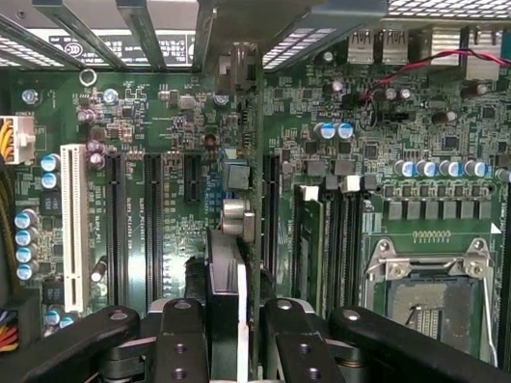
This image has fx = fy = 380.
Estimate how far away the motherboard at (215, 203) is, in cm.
21.2
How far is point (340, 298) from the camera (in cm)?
21.0
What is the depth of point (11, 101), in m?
0.197
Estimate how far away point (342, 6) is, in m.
0.094
